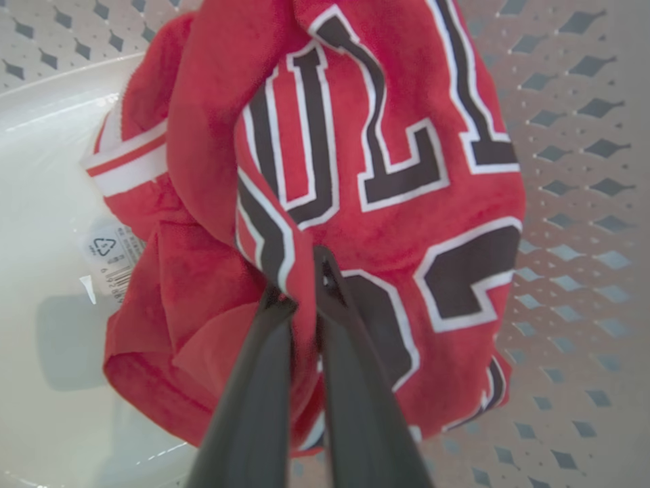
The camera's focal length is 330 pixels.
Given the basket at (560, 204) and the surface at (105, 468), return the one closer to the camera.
the basket at (560, 204)
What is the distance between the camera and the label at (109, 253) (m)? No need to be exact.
0.15 m
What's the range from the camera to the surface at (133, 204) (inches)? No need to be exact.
5 in
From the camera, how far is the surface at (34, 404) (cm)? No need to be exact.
15 cm
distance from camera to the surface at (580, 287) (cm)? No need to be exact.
12 cm
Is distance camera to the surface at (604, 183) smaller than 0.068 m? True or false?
false
